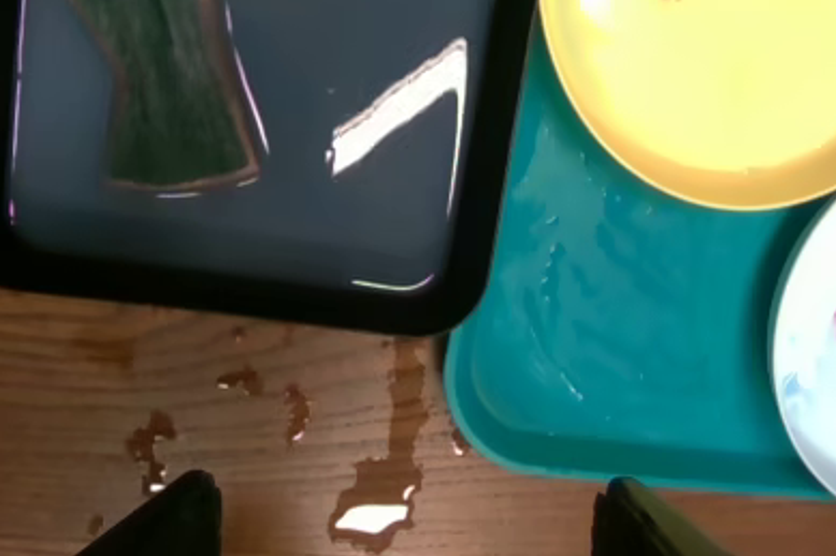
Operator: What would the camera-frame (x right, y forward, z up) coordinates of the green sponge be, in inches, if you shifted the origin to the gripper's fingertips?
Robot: (-3.3, 5.5, 4.1)
